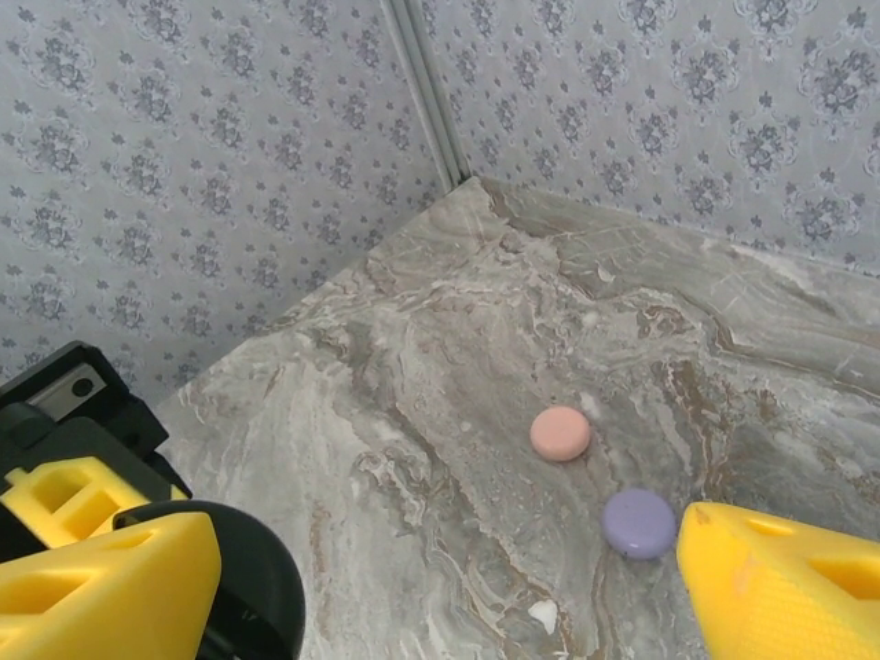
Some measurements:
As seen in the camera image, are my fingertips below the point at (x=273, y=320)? Yes.
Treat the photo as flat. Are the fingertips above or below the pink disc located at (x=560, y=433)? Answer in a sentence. In the photo, the fingertips are below the pink disc located at (x=560, y=433).
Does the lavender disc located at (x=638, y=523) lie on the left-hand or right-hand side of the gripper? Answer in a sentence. Relative to the gripper, the lavender disc located at (x=638, y=523) is on the right.
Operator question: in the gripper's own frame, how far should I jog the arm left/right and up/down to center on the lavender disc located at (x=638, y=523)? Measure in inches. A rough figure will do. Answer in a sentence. The alignment correction needed for the lavender disc located at (x=638, y=523) in the gripper frame is 5 in to the right and 8 in down.
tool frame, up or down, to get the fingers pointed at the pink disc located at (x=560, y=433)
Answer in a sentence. To aim directly at the pink disc located at (x=560, y=433), the end effector must shift, in its own frame, down.
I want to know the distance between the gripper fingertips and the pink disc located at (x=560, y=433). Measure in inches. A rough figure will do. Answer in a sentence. The distance from the fingertips to the pink disc located at (x=560, y=433) is 14 in.
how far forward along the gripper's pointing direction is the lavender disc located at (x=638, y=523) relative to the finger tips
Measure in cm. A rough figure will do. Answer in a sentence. The fingertips would draw even with the lavender disc located at (x=638, y=523) after a forward move of 21 cm.
